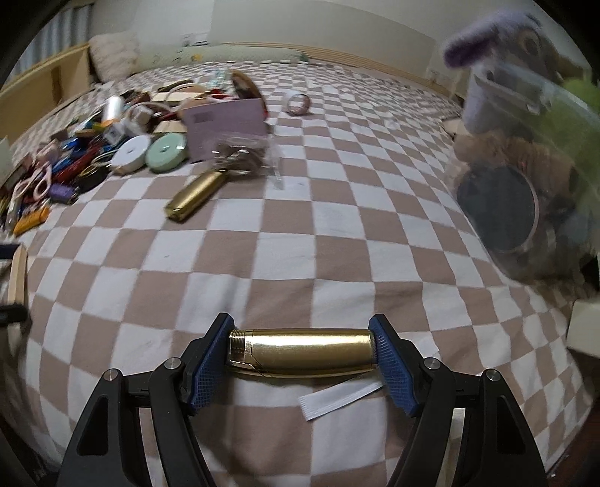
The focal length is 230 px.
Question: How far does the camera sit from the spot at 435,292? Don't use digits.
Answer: Fifteen centimetres

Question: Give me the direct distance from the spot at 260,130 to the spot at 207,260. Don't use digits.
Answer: Eighteen centimetres

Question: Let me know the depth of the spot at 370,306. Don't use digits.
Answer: Fourteen centimetres

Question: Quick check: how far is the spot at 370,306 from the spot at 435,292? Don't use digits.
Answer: Six centimetres

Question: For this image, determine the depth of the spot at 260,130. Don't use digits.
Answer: Twenty-three centimetres

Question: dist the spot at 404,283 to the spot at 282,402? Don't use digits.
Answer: Eleven centimetres

